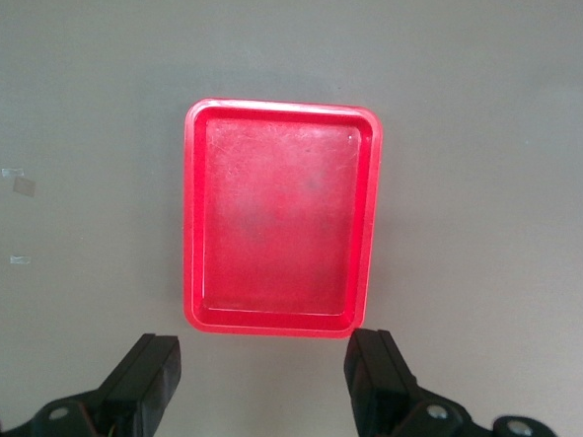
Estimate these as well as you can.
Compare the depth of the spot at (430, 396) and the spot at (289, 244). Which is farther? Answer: the spot at (289, 244)
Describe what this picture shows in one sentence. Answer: An empty red tray sits on a plain grey surface, with two black gripper fingers reaching in from the bottom of the view.
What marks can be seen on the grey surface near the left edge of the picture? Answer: There are a few small pale and brownish patches that look like bits of tape.
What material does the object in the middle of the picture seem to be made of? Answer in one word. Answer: Plastic
